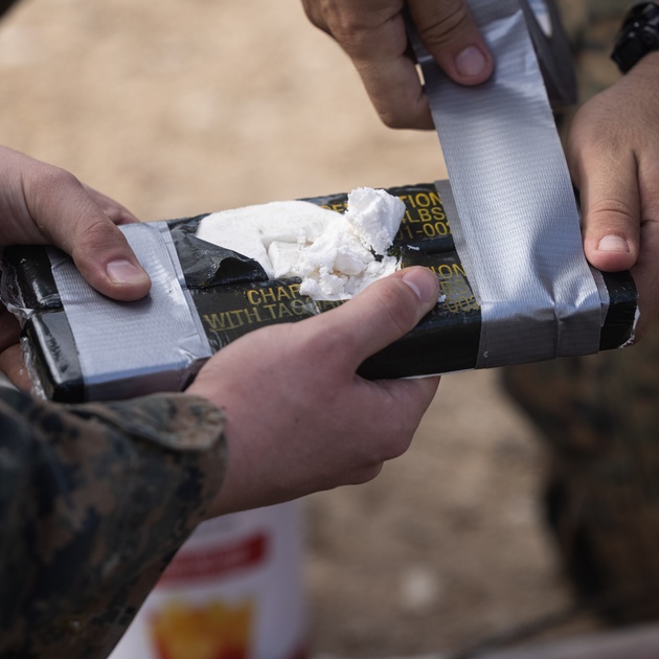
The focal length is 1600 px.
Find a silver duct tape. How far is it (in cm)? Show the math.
Location: (134, 325)
Endpoints: (126, 225), (142, 392)
Size in the image = sqrt((142 - 126)**2 + (392 - 225)**2) = 168 px
Real size ~ 7.1 cm
Depth = focal length * real size / size in the image = 1600 * 7.1 / 168 = 67.6 cm
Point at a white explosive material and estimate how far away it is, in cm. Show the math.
Location: (315, 240)
Endpoints: (196, 235), (390, 244)
Size in the image = sqrt((390 - 196)**2 + (244 - 235)**2) = 194 px
Real size ~ 8.8 cm
Depth = focal length * real size / size in the image = 1600 * 8.8 / 194 = 72.6 cm
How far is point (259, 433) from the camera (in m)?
0.657
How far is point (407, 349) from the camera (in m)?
0.691
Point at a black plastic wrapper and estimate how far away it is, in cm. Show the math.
Location: (281, 299)
Endpoints: (9, 304), (632, 289)
Size in the image = sqrt((632 - 9)**2 + (304 - 289)**2) = 623 px
Real size ~ 27.2 cm
Depth = focal length * real size / size in the image = 1600 * 27.2 / 623 = 69.9 cm
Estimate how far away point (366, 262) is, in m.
0.719
